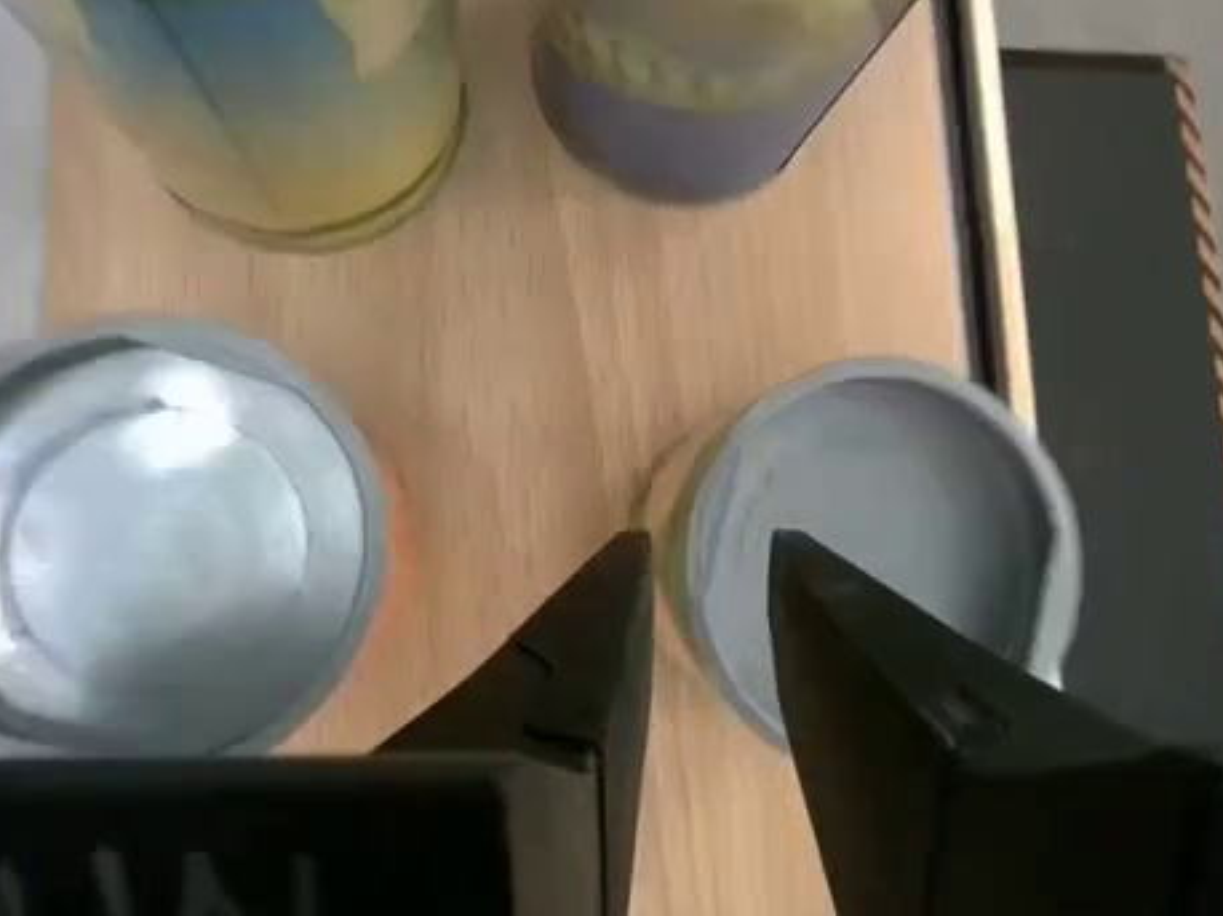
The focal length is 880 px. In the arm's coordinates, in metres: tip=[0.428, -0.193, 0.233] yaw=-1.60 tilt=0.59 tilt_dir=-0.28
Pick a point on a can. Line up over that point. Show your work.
Can: pixel (126, 540)
Spot straight below the gripper: (622, 604)
Gap right in the picture ≈ -0.083 m
Gap up in the picture ≈ 0.006 m
Picture right, in the arm's axes = (cos(yaw), sin(yaw)) = (cos(-1.60), sin(-1.60)) = (-0.029, -1.000)
Picture up, in the arm's axes = (-sin(yaw), cos(yaw)) = (1.000, -0.029)
Move = gap right × picture right + gap up × picture up = -0.083 × (-0.029, -1.000) + 0.006 × (1.000, -0.029) = (0.008, 0.083) m
Goal = tip + move = (0.428, -0.193) + (0.008, 0.083) = (0.436, -0.110) m
Distance to move = √(0.008² + 0.083²) = 0.083 m
Lined up before the move (within 0.02 m)? 0.083 ≥ 0.02, so no
